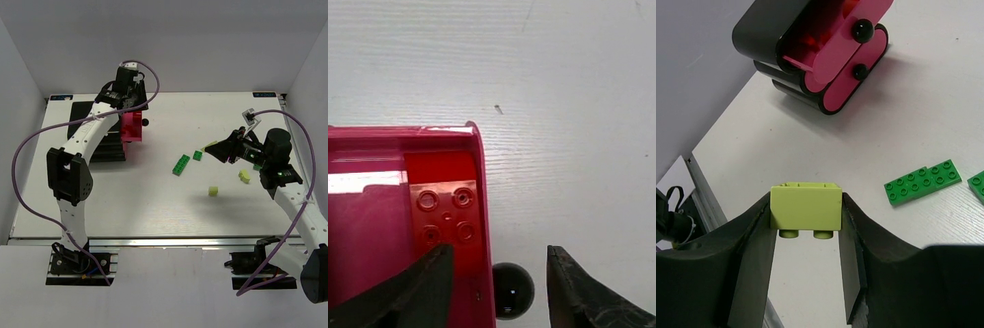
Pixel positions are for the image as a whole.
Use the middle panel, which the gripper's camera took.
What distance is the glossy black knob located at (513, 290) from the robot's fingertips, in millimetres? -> about 47 millimetres
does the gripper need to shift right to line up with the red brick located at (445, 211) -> no
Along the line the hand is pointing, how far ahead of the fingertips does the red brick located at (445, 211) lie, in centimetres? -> about 2.7 centimetres
